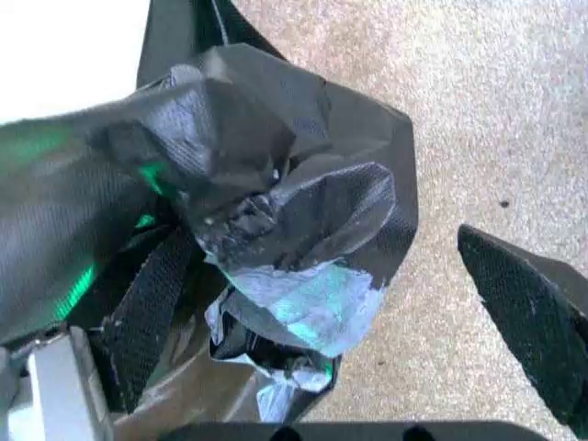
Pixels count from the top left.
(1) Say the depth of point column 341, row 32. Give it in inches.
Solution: 15.5
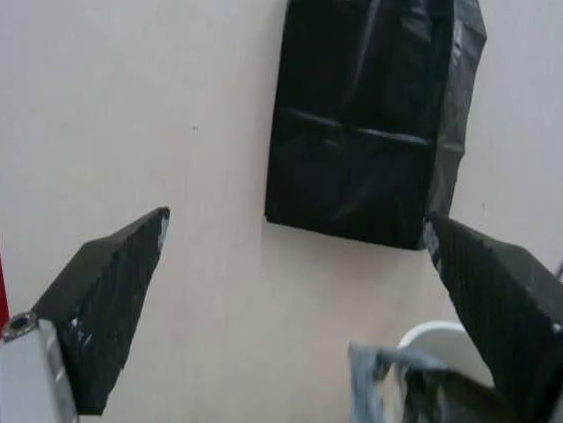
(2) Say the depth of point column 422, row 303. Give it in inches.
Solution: 24.7
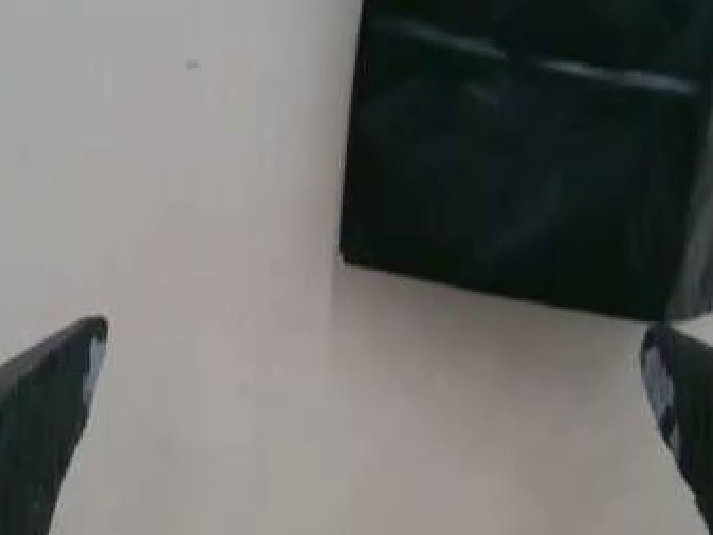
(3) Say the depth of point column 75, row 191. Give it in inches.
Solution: 18.9
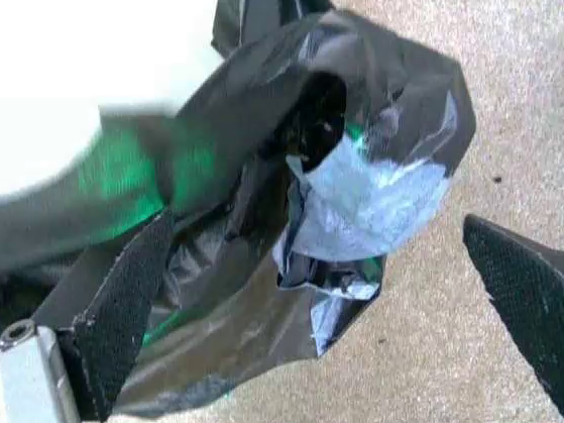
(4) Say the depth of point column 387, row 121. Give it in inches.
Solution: 4.2
